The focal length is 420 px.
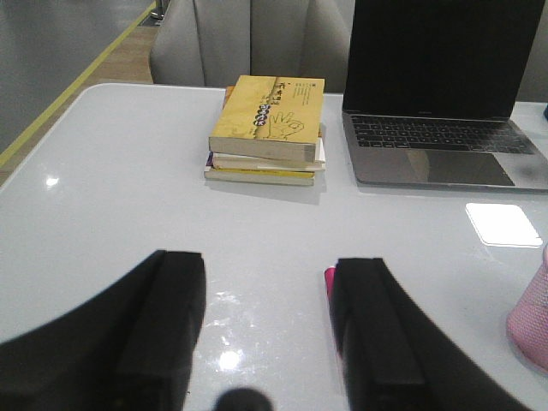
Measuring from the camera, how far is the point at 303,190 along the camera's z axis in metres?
0.578

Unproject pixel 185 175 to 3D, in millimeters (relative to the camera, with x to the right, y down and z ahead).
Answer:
(-126, -16, 595)

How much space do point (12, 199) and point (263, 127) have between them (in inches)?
13.17

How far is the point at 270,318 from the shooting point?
1.354ft

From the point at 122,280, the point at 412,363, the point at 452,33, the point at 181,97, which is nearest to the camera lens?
the point at 412,363

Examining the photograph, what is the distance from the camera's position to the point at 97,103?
0.752m

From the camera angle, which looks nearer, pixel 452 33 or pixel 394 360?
pixel 394 360

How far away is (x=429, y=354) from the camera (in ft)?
0.249

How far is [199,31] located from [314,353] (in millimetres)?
837

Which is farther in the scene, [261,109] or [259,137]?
[261,109]

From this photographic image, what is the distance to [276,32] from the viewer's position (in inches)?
40.84

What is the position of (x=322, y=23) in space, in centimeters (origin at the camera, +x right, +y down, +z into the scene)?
(11.3, -38.5, 99.7)

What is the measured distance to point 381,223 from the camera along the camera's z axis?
0.532 meters

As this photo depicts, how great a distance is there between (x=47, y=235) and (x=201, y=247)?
0.178 metres

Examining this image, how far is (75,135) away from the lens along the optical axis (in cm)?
66.2

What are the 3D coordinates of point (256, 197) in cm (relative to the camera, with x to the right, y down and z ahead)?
(-2.4, 1.5, 56.2)

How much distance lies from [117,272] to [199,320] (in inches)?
15.08

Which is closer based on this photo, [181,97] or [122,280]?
[122,280]

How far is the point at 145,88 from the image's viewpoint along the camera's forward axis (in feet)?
2.648

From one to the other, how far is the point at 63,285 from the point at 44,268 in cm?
3.7

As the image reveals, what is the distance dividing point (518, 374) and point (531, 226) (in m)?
0.227

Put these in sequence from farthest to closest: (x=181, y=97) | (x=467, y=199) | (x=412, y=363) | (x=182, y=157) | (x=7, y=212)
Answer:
(x=181, y=97), (x=182, y=157), (x=467, y=199), (x=7, y=212), (x=412, y=363)

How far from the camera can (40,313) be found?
407mm
